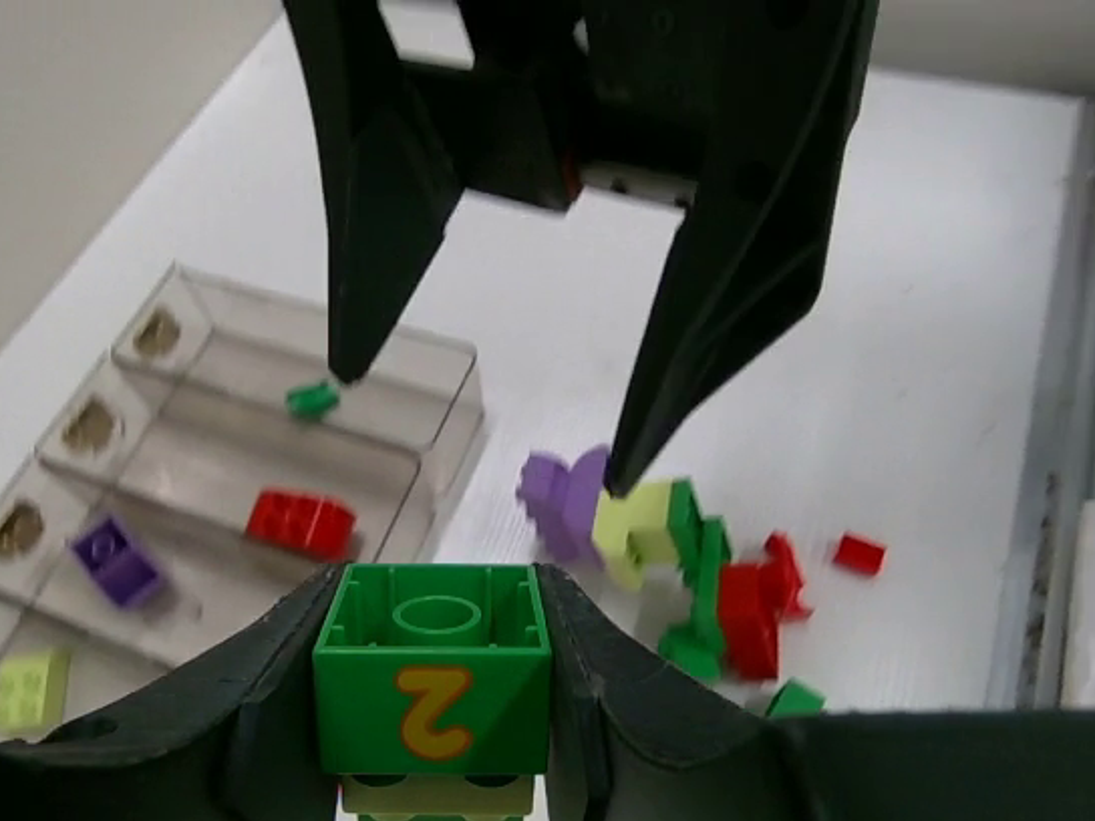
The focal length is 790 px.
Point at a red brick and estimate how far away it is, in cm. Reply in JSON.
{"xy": [300, 524], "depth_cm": 45.2}
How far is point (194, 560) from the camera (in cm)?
49.5
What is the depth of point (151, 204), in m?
0.661
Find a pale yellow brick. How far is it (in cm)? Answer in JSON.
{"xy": [29, 689], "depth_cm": 44.4}
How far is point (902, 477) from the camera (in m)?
0.465
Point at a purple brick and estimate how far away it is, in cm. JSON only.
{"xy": [119, 564], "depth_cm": 45.2}
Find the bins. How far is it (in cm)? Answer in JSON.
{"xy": [407, 361], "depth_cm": 52.1}
